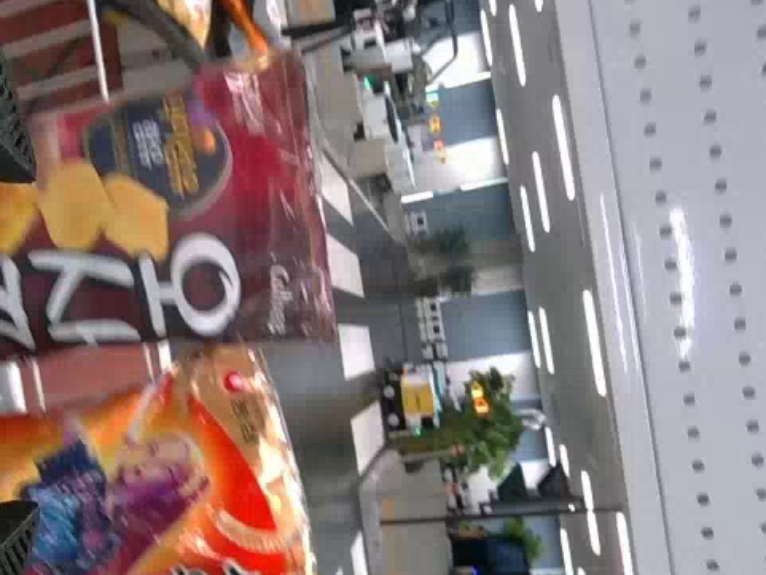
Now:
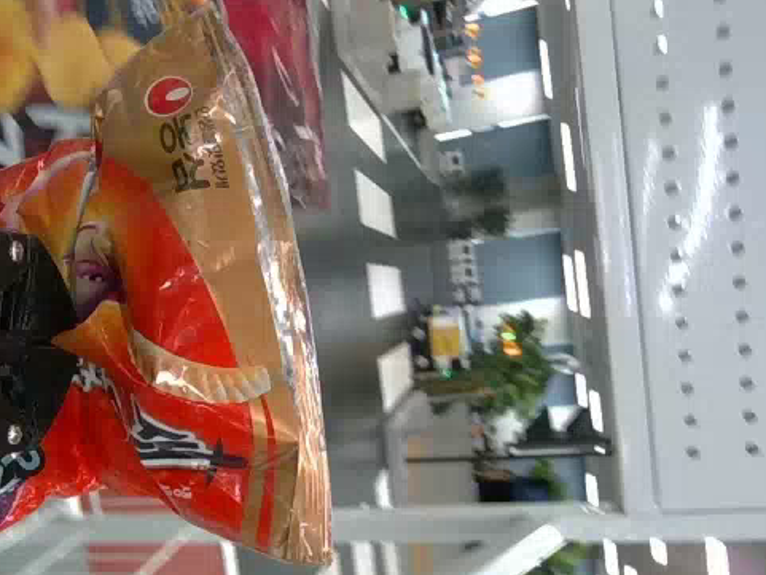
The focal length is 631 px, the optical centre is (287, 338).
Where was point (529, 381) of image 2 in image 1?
[500, 438]
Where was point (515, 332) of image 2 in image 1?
[484, 389]
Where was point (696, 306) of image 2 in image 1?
[712, 448]
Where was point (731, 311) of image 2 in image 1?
[747, 454]
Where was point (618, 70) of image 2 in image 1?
[623, 218]
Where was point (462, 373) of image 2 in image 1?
[433, 431]
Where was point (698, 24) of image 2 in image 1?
[697, 178]
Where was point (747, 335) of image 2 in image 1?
[764, 478]
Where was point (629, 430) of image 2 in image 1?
[651, 574]
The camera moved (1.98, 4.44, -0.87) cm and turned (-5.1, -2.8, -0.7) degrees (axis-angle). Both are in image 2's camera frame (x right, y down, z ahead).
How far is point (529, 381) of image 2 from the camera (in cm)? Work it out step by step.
In image 1: (500, 438)
Lens distortion: small
Without the rotation = (500, 438) rotated by (5.1, 2.8, 0.7) degrees = (532, 385)
Shift in y = 385 - 381 = 4 px, too small to triangulate
Estimated depth: about 690.7 cm
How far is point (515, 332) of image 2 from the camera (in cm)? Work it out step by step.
In image 1: (484, 389)
Lens distortion: small
Without the rotation = (484, 389) rotated by (5.1, 2.8, 0.7) degrees = (517, 336)
Shift in y = 336 - 332 = 4 px, too small to triangulate
Estimated depth: about 718.7 cm
